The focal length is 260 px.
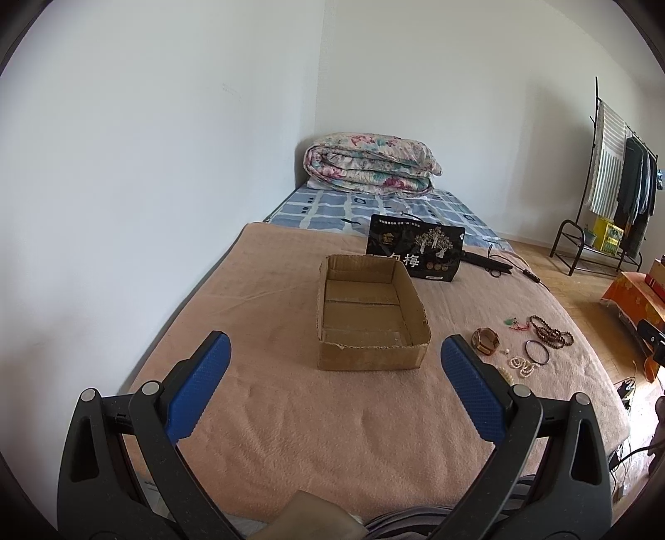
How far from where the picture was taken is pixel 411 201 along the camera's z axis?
131.5cm

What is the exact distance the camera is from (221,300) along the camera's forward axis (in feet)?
1.59

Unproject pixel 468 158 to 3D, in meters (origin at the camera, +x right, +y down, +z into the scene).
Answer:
(1.007, -0.771, 1.609)

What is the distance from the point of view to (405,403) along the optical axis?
1.043ft

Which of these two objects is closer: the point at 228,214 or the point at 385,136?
the point at 228,214

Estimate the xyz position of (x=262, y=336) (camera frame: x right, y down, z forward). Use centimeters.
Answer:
(-12.2, 12.8, 41.5)

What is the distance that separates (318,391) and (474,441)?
242 millimetres

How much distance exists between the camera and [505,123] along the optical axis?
141.4 cm

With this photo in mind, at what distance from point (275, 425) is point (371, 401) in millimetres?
137

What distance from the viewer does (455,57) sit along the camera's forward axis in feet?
4.05

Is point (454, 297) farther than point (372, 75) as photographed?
No

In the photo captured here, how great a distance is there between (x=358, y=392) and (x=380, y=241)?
0.36 metres

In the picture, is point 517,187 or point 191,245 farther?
point 517,187

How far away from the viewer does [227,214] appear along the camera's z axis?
2.120 ft

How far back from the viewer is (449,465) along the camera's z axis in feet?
0.74

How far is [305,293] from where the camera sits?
0.53m

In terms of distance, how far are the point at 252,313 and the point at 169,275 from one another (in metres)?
0.18

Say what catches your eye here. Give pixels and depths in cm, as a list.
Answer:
- empty cardboard box (369, 315): 48.0 cm
